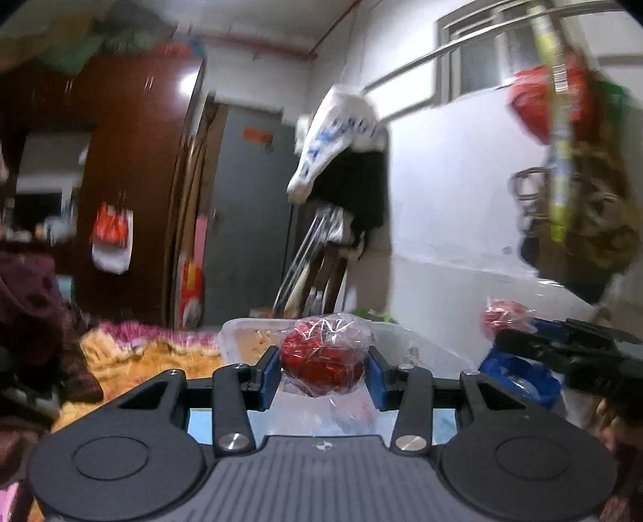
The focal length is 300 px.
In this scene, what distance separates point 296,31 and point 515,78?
272.0 centimetres

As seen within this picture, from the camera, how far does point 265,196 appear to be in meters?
2.616

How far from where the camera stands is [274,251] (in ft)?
9.058

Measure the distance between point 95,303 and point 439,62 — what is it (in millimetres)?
2741

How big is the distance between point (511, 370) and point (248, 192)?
2425 mm

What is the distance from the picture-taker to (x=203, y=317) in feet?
8.408

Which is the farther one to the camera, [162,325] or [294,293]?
[162,325]

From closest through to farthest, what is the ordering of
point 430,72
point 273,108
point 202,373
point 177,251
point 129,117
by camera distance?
1. point 202,373
2. point 430,72
3. point 129,117
4. point 177,251
5. point 273,108

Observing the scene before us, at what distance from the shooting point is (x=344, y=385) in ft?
0.436

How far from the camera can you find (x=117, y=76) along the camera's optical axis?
153.3 centimetres

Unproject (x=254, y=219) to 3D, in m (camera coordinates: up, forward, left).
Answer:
(0.596, 2.622, 0.602)

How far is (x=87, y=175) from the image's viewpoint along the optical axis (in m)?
1.663

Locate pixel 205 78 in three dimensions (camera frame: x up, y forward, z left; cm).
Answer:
(203.4, 228.3, 114.5)

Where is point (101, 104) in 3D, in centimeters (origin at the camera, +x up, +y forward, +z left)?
(142.7, 154.9, 173.8)

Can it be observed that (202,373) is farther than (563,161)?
Yes

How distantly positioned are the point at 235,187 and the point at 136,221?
0.926 meters

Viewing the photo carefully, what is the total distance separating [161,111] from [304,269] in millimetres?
1679

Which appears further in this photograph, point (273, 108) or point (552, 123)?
point (273, 108)

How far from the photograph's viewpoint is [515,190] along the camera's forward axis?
0.577 m

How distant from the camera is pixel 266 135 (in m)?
2.466

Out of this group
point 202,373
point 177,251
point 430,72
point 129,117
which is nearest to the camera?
point 202,373

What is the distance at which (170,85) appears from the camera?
1750 mm

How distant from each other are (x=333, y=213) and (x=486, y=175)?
968mm
